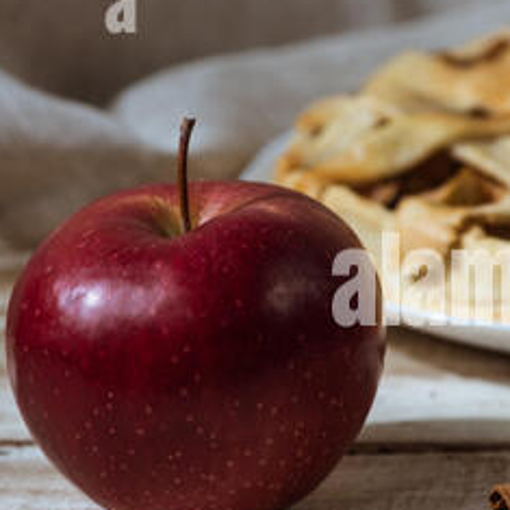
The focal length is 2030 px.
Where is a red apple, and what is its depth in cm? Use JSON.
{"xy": [194, 352], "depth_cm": 41.5}
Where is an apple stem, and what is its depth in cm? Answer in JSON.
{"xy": [185, 172], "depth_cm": 43.6}
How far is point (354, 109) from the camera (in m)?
0.628
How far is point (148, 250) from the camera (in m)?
0.419
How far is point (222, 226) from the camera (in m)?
0.425
